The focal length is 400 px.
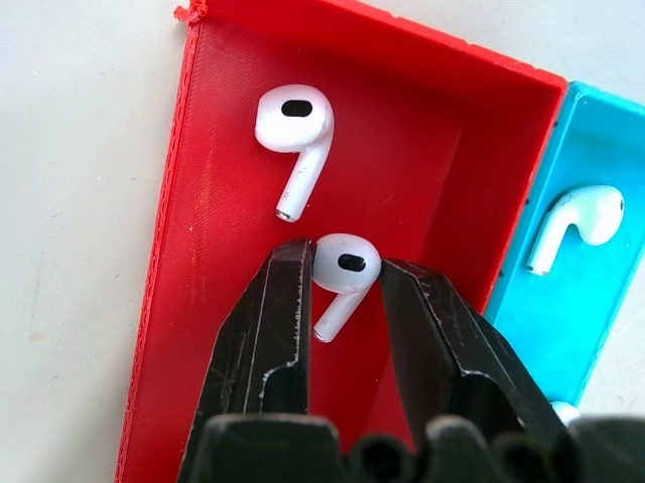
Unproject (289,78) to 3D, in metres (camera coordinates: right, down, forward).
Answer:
(-0.007, -0.039, 0.095)

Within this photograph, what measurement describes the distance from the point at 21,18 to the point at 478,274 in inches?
4.59

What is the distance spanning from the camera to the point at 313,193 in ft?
0.342

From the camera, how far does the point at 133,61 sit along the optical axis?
0.091 m

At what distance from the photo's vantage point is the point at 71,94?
3.59 inches

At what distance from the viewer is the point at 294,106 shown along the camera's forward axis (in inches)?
3.36

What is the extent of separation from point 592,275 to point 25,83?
0.167m

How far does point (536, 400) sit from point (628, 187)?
9.5cm

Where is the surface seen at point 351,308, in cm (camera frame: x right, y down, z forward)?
(0.9, 1.9, 10.9)

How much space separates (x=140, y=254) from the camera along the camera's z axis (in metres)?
0.103

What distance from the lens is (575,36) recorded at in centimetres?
10.8

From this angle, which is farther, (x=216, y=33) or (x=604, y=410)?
(x=604, y=410)

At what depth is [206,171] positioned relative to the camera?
0.321 ft

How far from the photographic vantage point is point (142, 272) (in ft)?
0.341

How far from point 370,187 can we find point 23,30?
0.088 metres

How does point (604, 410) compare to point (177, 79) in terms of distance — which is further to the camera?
point (604, 410)

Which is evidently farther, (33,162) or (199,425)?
(33,162)
